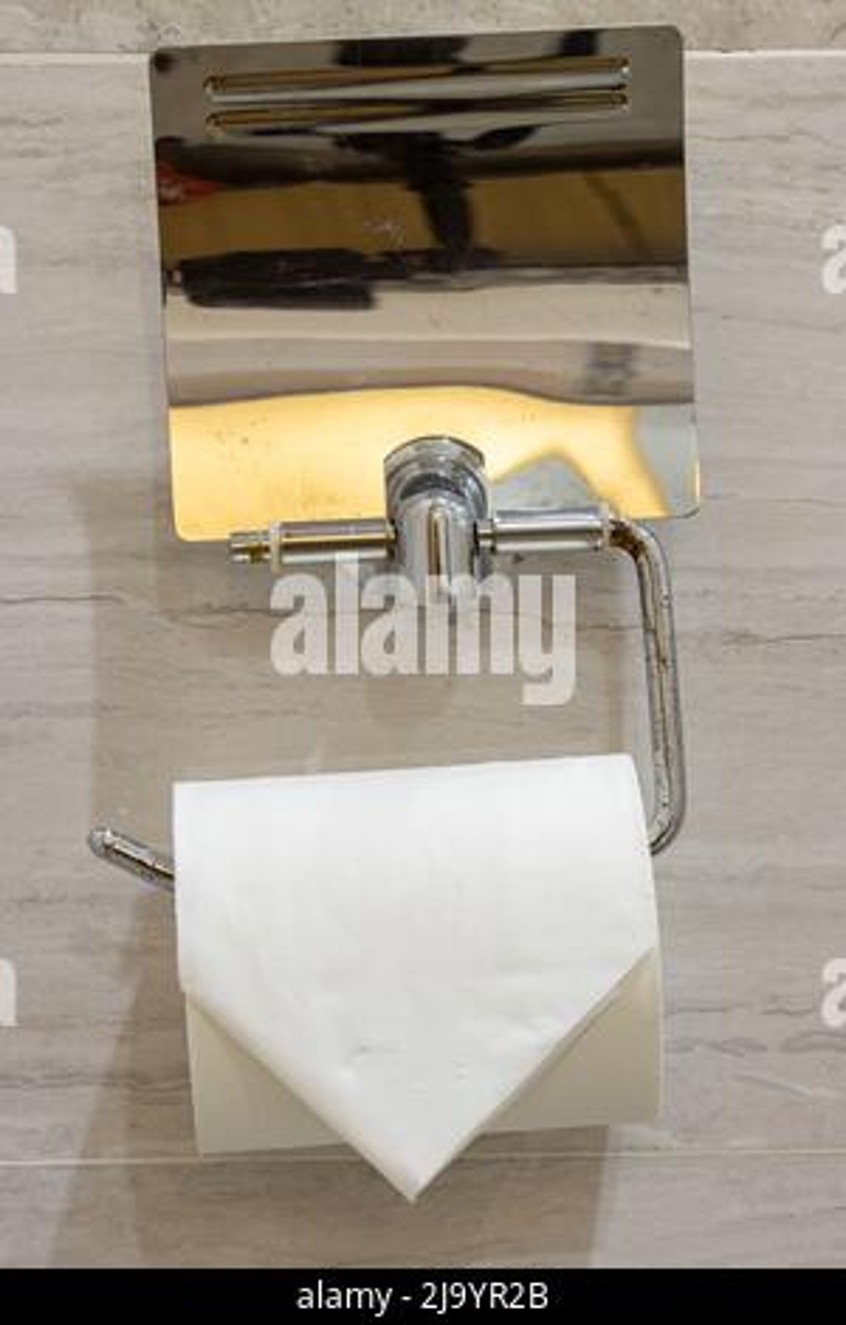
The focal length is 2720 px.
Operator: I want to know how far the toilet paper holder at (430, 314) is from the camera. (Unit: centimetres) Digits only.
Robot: 59.3
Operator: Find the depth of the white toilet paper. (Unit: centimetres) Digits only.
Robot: 56.2
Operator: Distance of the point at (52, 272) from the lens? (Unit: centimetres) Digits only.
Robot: 60.3
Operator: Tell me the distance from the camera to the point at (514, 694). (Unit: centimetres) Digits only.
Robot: 61.5
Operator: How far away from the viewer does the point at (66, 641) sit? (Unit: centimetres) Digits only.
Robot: 61.0
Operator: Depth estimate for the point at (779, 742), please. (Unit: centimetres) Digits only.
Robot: 61.4
